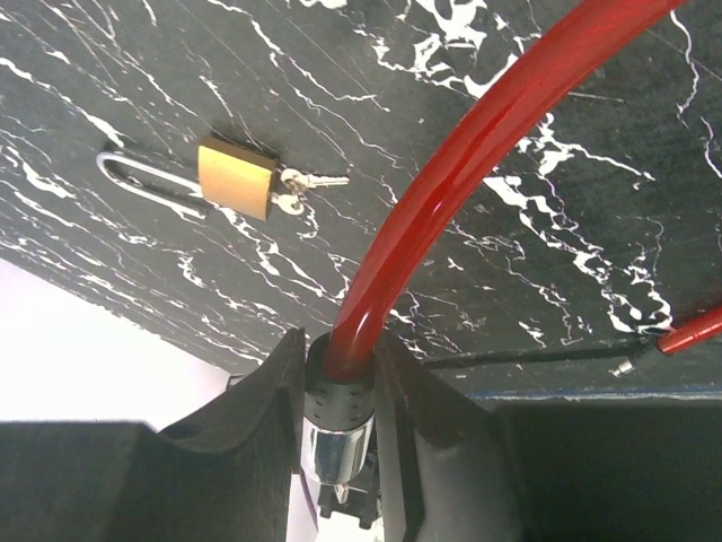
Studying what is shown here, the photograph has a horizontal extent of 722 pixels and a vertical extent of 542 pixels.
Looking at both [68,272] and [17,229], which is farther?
[68,272]

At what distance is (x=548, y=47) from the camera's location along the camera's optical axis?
0.288 feet

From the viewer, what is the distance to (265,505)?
72 mm

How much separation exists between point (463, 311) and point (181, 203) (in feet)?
0.76

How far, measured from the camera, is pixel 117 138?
1.032 ft

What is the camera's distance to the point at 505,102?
0.305ft

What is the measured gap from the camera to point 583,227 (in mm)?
276

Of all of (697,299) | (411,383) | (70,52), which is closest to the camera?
(411,383)

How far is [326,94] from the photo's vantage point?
24.2 centimetres

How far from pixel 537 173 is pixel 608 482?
0.789 feet

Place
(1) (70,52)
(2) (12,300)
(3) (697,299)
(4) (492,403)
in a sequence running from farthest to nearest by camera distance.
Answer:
(2) (12,300) > (4) (492,403) > (3) (697,299) > (1) (70,52)

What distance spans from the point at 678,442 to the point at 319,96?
23.7cm

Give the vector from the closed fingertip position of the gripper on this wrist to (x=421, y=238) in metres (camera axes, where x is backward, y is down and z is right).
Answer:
(0.039, -0.026, 0.025)

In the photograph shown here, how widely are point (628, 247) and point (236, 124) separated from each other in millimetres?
234

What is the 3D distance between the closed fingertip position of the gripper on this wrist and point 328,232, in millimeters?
202

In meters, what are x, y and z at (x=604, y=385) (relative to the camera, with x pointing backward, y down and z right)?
(-0.441, 0.103, 0.218)

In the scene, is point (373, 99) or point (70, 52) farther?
point (70, 52)

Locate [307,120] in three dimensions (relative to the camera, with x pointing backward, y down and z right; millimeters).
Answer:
(-260, -80, -29)

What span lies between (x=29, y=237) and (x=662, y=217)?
555 millimetres

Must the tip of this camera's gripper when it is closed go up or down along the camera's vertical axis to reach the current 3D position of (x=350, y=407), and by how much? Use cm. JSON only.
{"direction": "down", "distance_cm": 2.0}

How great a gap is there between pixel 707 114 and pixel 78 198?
0.42m

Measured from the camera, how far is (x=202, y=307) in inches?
21.28

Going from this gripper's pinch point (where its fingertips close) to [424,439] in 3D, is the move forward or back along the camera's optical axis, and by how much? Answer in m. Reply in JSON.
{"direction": "back", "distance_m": 0.084}

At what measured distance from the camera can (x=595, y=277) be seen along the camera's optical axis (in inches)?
12.29

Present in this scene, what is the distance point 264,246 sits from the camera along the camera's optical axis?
1.275ft

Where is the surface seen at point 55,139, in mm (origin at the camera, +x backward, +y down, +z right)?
(-334, -92, -213)
